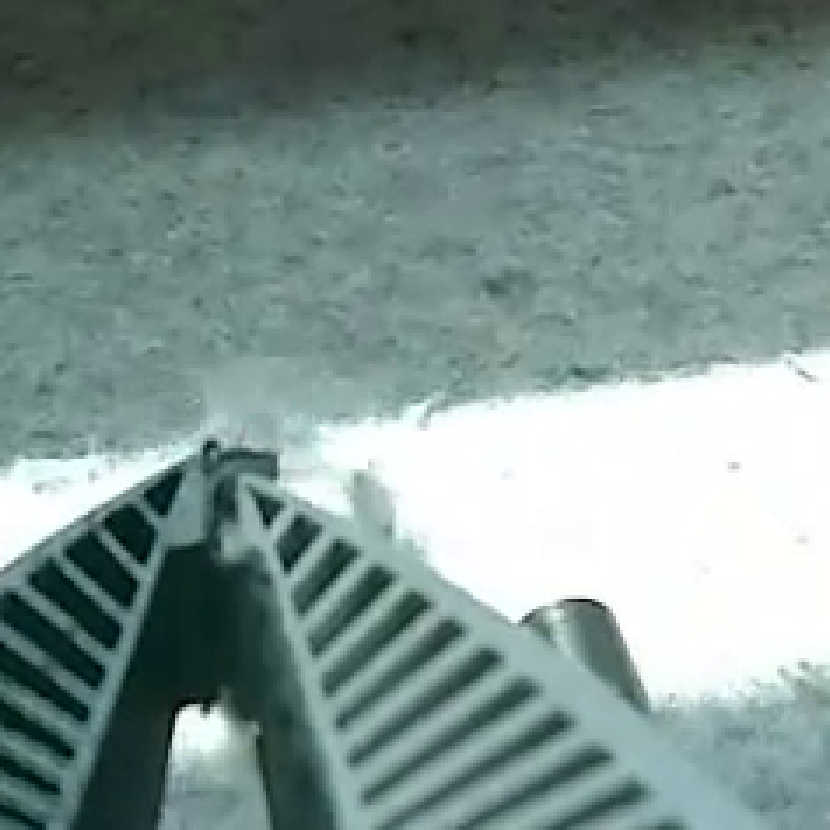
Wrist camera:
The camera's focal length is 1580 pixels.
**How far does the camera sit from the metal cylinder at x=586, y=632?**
9.3 in

